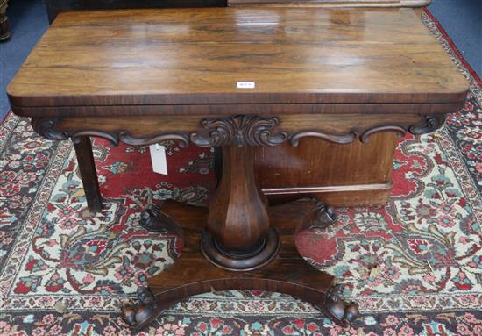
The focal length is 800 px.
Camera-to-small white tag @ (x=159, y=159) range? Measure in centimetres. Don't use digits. one hundred ninety-seven centimetres
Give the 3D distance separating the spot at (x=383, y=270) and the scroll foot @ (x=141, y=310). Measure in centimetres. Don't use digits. sixty-two centimetres
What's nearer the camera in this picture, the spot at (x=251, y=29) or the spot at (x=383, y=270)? the spot at (x=251, y=29)
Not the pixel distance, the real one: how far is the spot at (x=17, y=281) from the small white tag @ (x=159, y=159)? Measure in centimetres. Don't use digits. forty-seven centimetres
